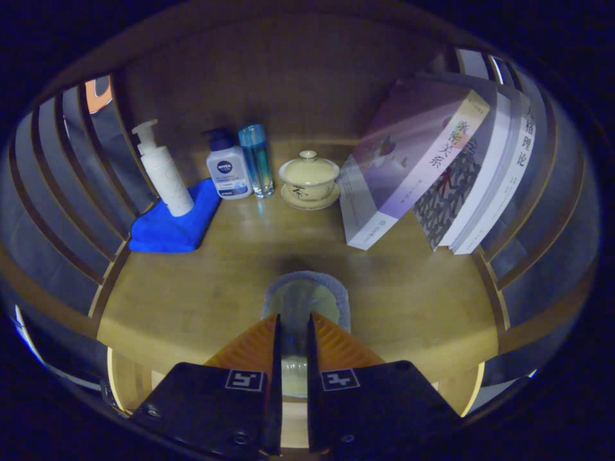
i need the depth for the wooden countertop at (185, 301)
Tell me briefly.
The wooden countertop at (185, 301) sits about 191 mm away.
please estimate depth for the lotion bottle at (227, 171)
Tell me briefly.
280 mm.
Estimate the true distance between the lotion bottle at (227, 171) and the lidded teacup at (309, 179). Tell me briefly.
It's about 126 mm.
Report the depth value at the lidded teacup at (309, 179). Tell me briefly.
Maybe 254 mm.
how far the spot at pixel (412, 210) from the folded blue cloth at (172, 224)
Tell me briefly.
About 365 mm apart.
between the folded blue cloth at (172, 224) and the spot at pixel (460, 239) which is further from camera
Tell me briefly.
It's the folded blue cloth at (172, 224).
